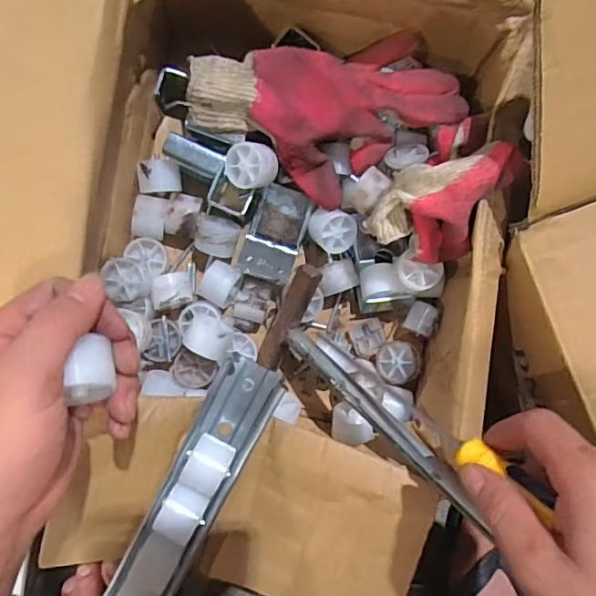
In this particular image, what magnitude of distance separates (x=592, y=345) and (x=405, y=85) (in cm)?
23.3

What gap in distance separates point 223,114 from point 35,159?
14.1cm

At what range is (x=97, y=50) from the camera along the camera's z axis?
12.47 inches

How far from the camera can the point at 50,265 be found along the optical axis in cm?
31.4

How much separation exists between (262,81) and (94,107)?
0.132 metres

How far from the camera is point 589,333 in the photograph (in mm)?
327

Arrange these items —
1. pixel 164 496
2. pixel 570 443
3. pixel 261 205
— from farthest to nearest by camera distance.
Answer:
1. pixel 261 205
2. pixel 164 496
3. pixel 570 443

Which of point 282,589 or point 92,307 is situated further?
point 282,589

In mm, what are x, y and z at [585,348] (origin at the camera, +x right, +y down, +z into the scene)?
(182, 32, 327)

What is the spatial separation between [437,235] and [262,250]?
138 millimetres

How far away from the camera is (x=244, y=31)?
1.617 ft

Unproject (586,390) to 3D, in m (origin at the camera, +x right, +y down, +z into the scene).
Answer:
(0.182, 0.058, 0.325)

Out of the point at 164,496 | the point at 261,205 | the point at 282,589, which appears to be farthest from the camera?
the point at 261,205

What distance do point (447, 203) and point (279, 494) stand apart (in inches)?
9.20

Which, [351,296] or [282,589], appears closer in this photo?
[282,589]

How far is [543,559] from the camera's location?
221mm

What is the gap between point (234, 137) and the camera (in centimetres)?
41.5

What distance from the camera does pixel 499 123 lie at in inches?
13.99

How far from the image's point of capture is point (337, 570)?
365mm

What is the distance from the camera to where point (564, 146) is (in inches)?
12.03

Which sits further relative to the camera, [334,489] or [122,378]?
[334,489]

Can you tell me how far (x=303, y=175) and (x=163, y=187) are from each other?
116 millimetres

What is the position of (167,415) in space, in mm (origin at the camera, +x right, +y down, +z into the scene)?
(-91, 81, 357)
